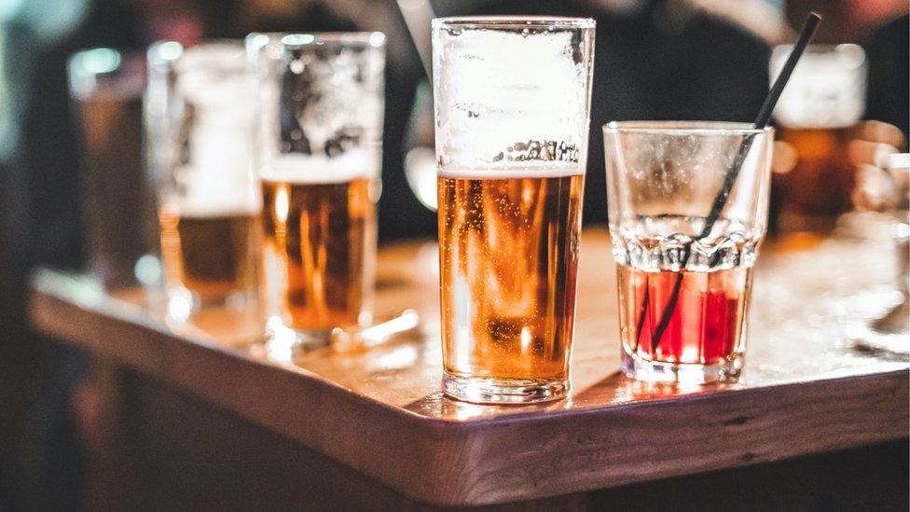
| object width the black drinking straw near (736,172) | 0.4 centimetres |
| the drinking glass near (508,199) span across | 5.7 centimetres |
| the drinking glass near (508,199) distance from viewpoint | 69.0 centimetres |
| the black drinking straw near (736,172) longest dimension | 15.7 centimetres |
